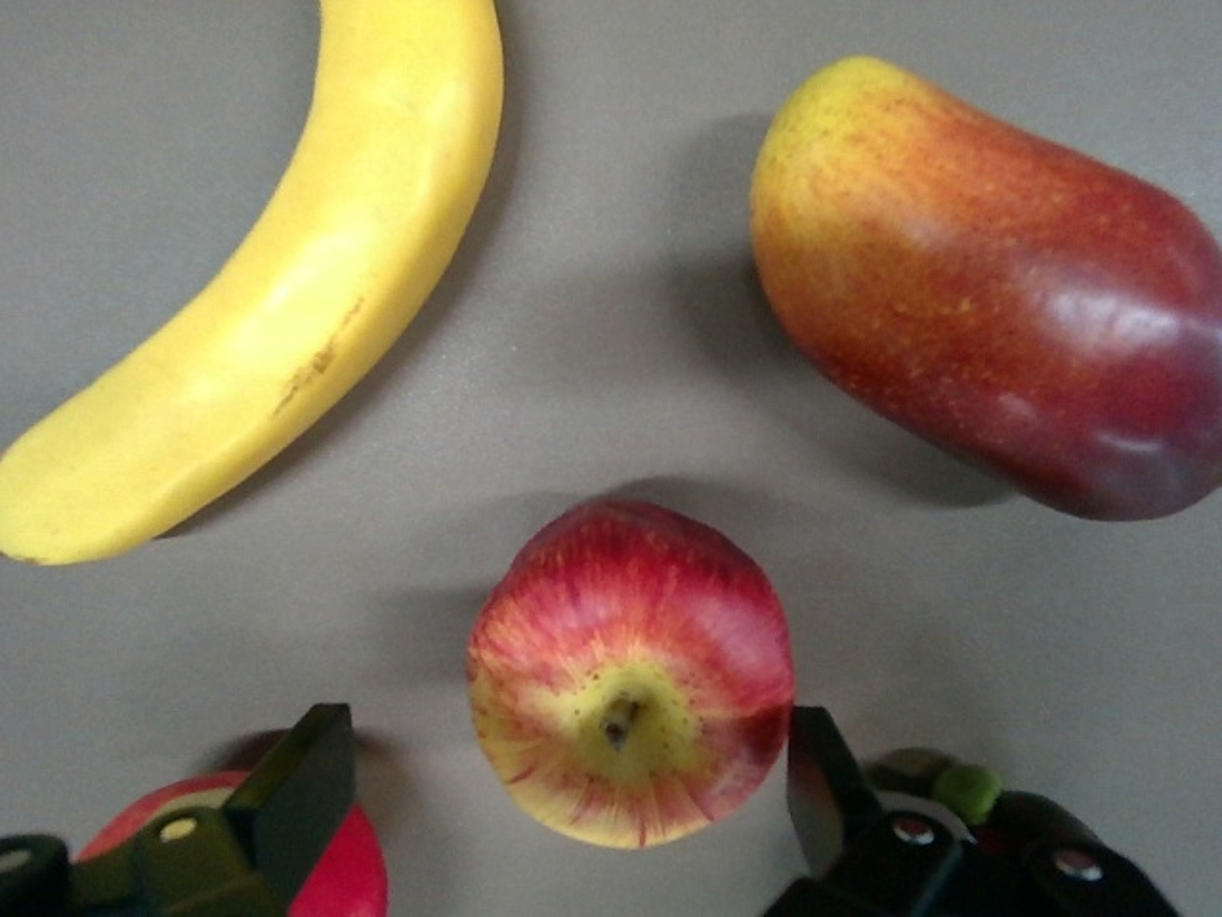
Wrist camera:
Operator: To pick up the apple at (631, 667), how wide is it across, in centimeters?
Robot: 6.6 centimeters.
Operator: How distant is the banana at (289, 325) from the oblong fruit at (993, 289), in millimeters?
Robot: 140 millimeters.
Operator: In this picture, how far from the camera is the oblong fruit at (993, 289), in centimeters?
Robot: 13.4 centimeters.
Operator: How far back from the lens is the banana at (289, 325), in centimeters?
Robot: 15.6 centimeters.
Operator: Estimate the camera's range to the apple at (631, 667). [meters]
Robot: 0.139 meters.
